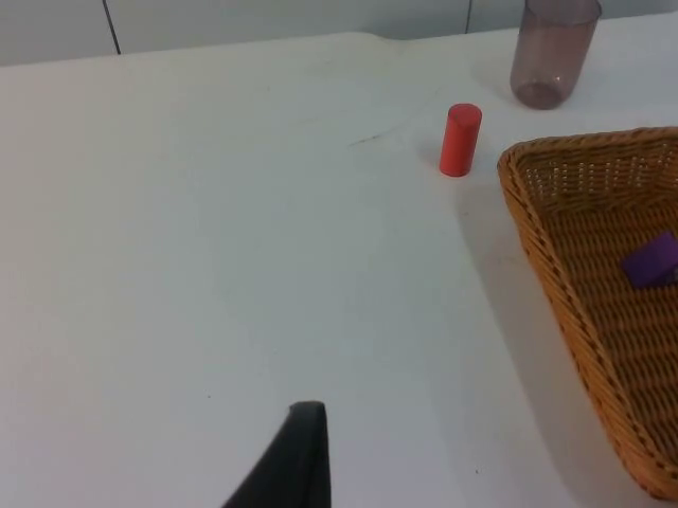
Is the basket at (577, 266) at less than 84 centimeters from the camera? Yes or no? yes
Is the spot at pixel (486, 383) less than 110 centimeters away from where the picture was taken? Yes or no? yes
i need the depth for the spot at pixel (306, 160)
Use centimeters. 62.4
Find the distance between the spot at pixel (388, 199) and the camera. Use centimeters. 58.5
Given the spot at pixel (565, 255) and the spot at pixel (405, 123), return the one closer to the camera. spot at pixel (565, 255)
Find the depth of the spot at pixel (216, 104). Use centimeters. 68.5
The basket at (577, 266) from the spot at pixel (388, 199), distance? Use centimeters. 17.1
